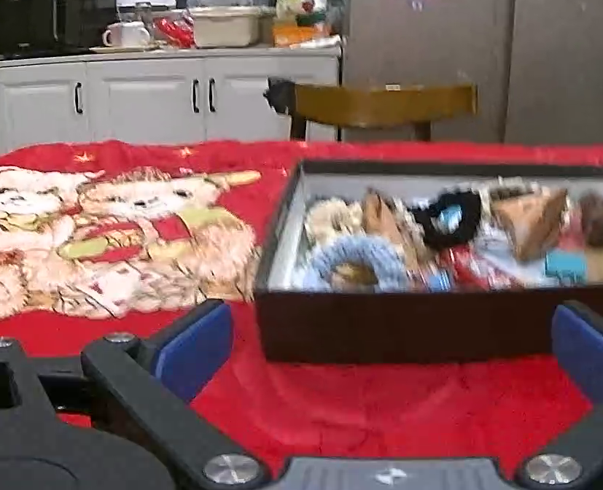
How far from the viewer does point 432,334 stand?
0.25 m

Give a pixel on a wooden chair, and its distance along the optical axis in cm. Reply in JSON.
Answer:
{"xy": [384, 105], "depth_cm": 115.7}

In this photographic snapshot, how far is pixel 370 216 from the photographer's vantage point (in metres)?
0.32

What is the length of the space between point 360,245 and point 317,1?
69.96 inches

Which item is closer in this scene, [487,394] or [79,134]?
[487,394]

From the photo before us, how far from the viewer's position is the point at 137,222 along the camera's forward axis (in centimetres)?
42.6

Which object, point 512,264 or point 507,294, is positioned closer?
point 507,294

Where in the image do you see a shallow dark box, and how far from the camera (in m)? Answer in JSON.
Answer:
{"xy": [394, 327], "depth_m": 0.249}

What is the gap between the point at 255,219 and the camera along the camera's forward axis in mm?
431

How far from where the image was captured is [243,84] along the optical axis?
5.905 ft

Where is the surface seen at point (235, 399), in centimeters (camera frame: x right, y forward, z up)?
(-3.1, 23.8, -7.0)

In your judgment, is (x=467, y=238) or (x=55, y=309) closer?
(x=55, y=309)

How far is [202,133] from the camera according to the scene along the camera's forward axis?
186.5 centimetres

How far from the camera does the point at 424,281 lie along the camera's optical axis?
11.96 inches

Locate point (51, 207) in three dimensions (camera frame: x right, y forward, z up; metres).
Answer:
(-0.227, 0.456, 0.028)

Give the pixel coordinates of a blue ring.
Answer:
(354,257)

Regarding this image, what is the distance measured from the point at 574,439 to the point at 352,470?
0.099 feet

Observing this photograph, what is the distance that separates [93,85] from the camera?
71.66 inches

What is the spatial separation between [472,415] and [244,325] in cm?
13.1

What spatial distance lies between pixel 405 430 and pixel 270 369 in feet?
0.24
